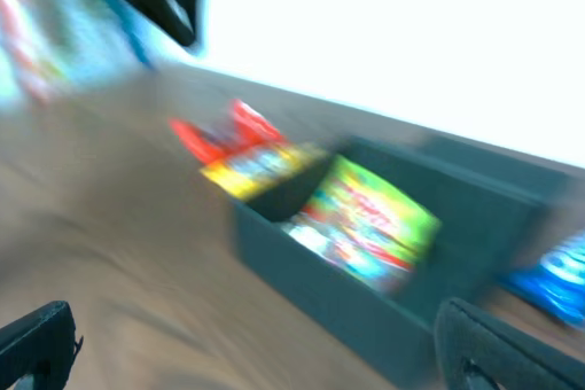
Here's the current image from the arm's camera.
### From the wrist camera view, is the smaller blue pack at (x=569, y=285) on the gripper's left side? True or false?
False

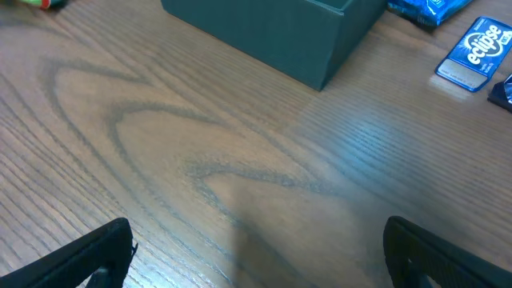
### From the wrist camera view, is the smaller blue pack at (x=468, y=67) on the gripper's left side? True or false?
False

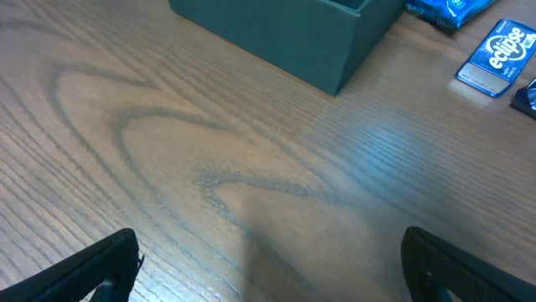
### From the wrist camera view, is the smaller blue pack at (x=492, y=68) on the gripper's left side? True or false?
False

